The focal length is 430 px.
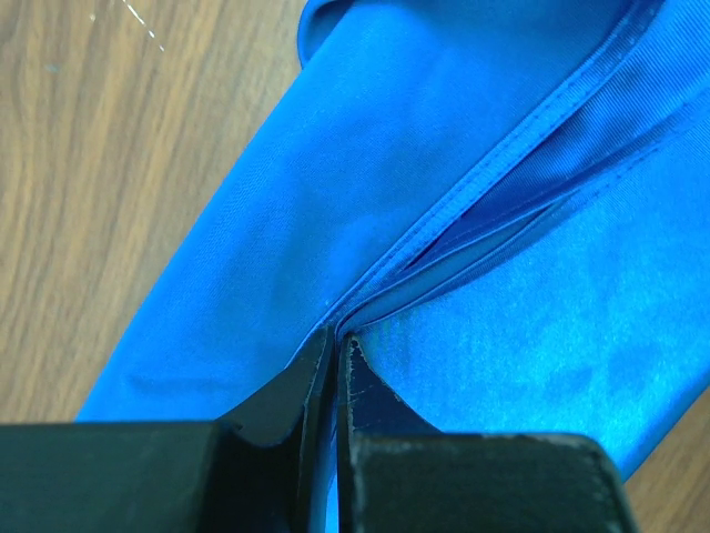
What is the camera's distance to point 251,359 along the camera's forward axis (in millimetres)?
147

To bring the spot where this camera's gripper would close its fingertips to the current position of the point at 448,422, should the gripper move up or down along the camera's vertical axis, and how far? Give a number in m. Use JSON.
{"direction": "down", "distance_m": 0.028}

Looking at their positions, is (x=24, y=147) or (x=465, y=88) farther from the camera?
(x=24, y=147)

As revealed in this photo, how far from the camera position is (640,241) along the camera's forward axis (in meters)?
0.133

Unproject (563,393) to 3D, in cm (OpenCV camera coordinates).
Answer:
(6.8, 4.2, 14.5)

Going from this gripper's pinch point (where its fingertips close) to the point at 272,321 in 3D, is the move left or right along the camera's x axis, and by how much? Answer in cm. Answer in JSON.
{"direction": "left", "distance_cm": 2.2}

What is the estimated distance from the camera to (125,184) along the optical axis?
0.491 ft

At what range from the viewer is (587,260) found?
0.134 metres

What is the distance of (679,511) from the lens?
0.158 meters

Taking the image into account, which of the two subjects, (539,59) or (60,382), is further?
(60,382)

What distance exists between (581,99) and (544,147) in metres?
0.016

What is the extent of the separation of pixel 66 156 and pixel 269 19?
8.5 centimetres

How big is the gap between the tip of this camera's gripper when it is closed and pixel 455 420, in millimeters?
49

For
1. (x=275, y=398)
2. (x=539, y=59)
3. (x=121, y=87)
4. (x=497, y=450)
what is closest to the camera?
(x=497, y=450)

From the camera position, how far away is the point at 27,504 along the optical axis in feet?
0.098

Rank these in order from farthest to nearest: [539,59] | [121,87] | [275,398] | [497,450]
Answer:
[121,87] > [539,59] > [275,398] > [497,450]

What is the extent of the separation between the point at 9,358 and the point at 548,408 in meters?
0.200

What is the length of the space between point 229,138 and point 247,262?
43 millimetres

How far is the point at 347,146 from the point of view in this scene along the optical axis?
0.131 m

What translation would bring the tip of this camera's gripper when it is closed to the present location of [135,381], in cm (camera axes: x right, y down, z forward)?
(-7.2, 1.5, 0.4)

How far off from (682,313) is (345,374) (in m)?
0.113

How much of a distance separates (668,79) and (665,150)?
19mm

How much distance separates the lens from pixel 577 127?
0.125 meters

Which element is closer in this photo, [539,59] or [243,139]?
[539,59]

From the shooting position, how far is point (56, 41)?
143 mm

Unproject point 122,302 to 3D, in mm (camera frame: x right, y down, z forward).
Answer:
(-88, 12, 157)

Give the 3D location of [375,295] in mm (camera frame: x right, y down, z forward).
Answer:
(4, 8, 137)
